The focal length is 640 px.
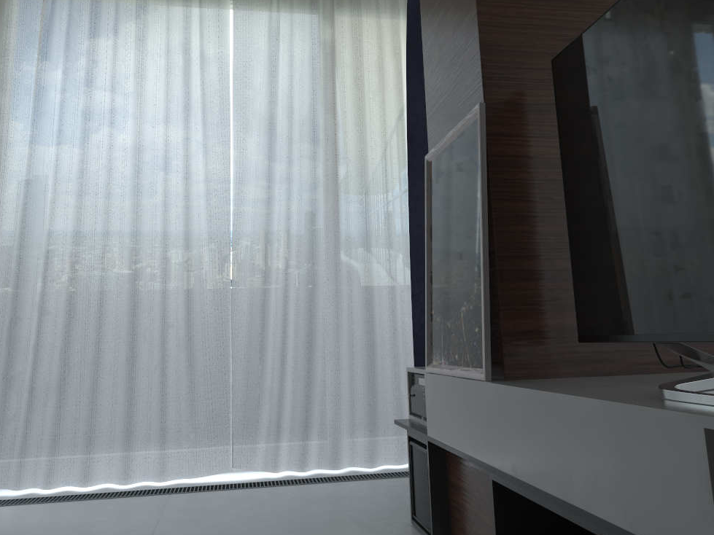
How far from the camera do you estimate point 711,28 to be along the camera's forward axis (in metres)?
1.06

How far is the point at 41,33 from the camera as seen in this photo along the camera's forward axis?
10.0 feet

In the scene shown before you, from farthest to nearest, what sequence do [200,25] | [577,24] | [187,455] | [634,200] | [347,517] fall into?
[200,25]
[187,455]
[347,517]
[577,24]
[634,200]

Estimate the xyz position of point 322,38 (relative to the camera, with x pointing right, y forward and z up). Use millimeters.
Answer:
(-186, 3404, 1243)

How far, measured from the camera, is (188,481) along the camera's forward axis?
9.96 ft

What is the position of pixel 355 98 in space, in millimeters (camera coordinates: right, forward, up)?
(-7, 3335, 893)

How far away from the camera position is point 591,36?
55.8 inches

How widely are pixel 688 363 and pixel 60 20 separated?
315cm

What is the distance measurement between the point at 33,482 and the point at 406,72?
2667 millimetres

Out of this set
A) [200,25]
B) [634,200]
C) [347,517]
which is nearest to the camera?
[634,200]

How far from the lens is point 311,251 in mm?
3196

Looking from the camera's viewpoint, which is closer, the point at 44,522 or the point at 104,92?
the point at 44,522

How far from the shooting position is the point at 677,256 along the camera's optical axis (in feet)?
3.85

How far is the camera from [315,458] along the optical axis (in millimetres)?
3143

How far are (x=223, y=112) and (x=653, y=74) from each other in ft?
7.88

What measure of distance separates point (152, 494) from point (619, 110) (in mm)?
2391

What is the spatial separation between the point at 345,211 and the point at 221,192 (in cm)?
64

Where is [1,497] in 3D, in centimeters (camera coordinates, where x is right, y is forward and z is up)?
(-152, 283, -98)

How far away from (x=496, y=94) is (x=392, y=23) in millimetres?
1993

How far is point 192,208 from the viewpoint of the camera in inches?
123

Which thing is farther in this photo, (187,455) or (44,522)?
(187,455)

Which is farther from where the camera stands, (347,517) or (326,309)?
(326,309)

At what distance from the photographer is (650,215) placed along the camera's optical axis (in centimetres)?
124
